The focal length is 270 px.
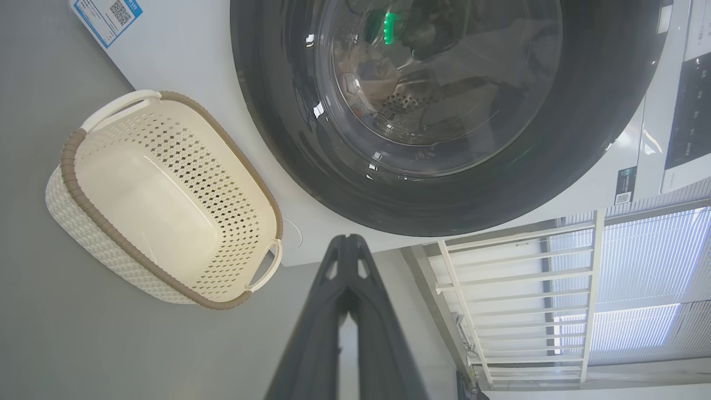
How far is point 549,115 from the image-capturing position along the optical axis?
1.026 ft

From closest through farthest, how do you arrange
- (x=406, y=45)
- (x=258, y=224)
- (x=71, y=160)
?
(x=71, y=160) → (x=406, y=45) → (x=258, y=224)

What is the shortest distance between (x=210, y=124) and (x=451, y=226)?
40.0 centimetres

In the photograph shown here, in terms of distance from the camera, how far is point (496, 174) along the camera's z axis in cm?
36.5

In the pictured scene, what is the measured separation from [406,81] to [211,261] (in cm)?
45.1

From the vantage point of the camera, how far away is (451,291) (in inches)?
69.06

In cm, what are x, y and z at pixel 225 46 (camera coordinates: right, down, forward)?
(-17.5, -19.9, 35.5)

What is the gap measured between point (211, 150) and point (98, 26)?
23.9 centimetres

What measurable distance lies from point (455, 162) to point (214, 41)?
1.225ft

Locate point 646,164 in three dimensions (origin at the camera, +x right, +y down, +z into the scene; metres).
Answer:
(0.390, -0.041, 0.343)

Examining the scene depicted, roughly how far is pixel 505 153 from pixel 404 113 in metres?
0.147

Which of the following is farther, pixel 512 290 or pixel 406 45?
pixel 512 290

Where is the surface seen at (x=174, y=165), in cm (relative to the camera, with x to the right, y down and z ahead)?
(-31.4, -5.1, 45.9)

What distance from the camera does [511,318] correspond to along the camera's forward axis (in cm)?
175.9

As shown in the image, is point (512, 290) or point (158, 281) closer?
point (158, 281)

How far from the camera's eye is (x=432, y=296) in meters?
1.686

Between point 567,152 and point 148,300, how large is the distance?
604 millimetres

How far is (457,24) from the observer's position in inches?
12.27

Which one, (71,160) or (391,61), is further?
(391,61)

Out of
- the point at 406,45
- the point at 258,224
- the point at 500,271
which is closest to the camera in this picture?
the point at 406,45

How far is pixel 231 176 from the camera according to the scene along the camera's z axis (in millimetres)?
467

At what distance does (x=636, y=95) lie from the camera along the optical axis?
264mm

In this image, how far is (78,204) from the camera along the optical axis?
248 millimetres
